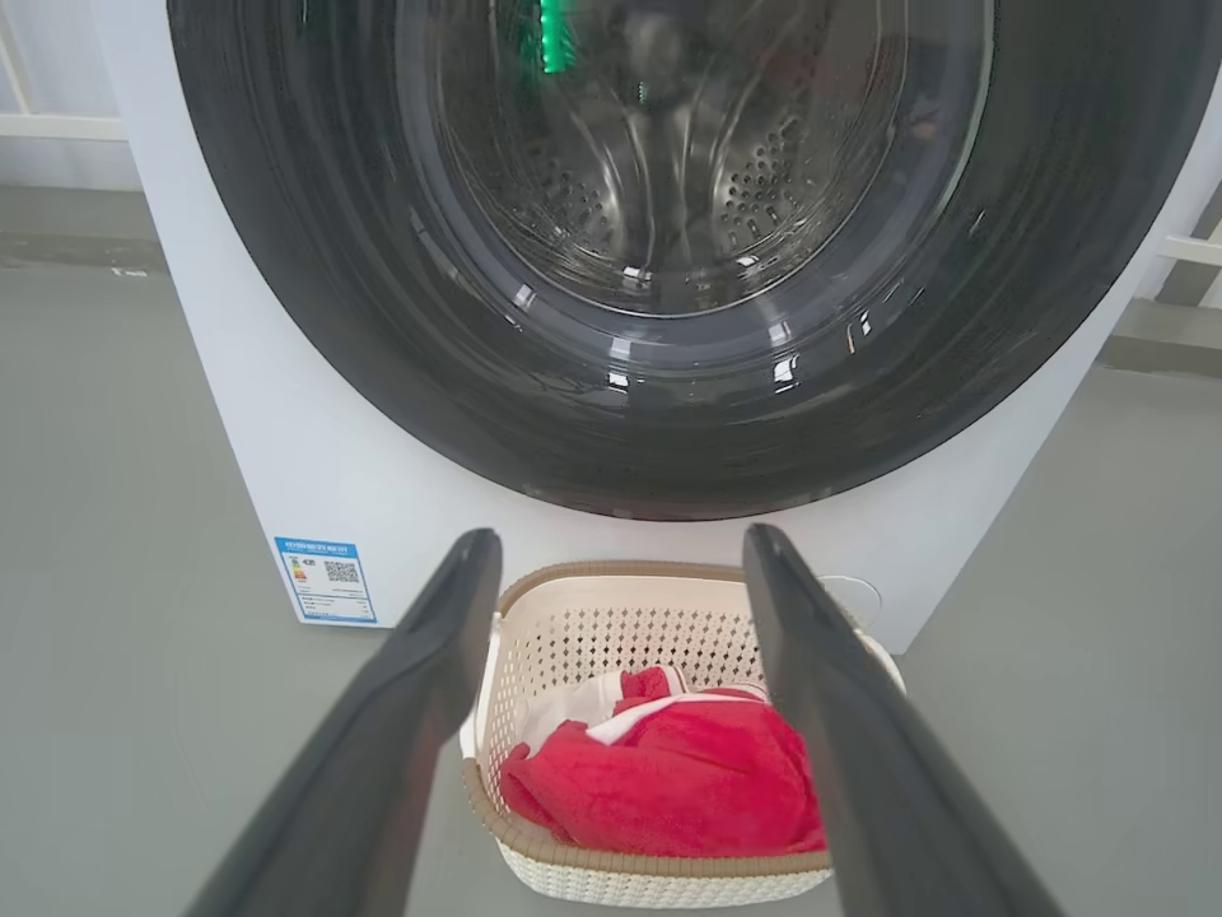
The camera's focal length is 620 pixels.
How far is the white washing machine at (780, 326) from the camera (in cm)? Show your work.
Real span: about 62.8 cm
Endpoints: (191, 326), (1110, 326)
Span in the image = 1110 - 191 = 919 px
Depth = focal length * real span / span in the image = 620 * 62.8 / 919 = 42.4 cm
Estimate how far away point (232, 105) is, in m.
0.296
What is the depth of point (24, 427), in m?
0.824
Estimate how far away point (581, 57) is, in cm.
34.9
